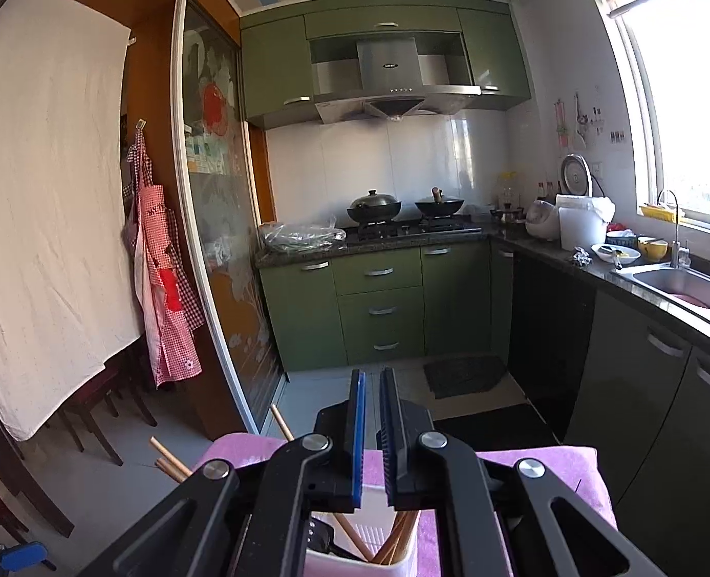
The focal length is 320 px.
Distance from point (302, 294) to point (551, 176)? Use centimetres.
163.3 centimetres
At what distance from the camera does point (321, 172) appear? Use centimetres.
202.0 centimetres
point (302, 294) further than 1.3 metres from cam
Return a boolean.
true
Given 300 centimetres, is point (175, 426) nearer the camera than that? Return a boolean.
true
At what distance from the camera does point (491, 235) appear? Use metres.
1.553 metres
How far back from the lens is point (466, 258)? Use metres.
1.635 metres
